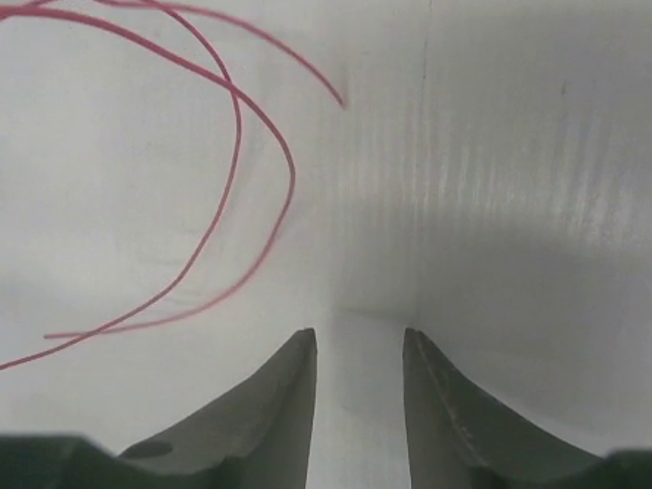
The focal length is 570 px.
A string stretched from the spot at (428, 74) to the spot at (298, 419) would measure 8.9 cm.
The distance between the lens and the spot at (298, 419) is 10.7 cm.
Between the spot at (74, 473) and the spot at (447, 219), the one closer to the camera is the spot at (74, 473).
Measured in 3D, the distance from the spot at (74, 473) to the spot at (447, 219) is 12.1 cm.
